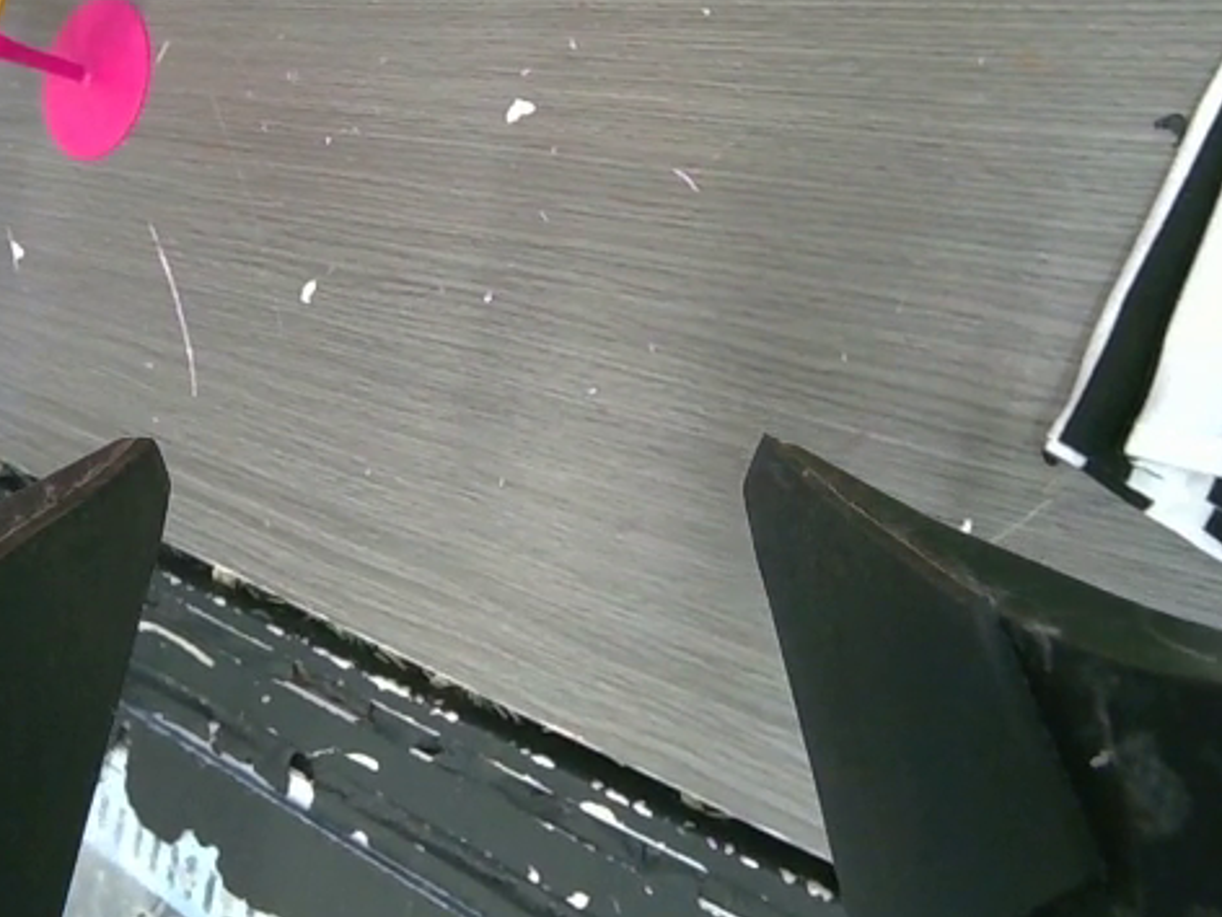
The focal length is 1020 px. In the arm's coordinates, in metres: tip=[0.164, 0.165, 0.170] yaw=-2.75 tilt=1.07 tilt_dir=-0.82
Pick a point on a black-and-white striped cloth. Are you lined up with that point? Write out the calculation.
Black-and-white striped cloth: at (1187, 415)
Where the gripper would land, going straight down: (779, 450)
Error right in the picture ≈ 0.095 m
Error up in the picture ≈ 0.008 m
Picture right, in the arm's axes = (cos(yaw), sin(yaw)) = (cos(-2.75), sin(-2.75)) = (-0.924, -0.382)
Picture up, in the arm's axes = (-sin(yaw), cos(yaw)) = (0.382, -0.924)
Move = error right · picture right + error up · picture up = 0.095 · (-0.924, -0.382) + 0.008 · (0.382, -0.924) = (-0.085, -0.044) m
Target = tip + move = (0.164, 0.165) + (-0.085, -0.044) = (0.079, 0.121) m
Distance to move = √((-0.085)² + (-0.044)²) = 0.096 m
Lined up (within 0.02 m)? 0.096 ≥ 0.02, so no
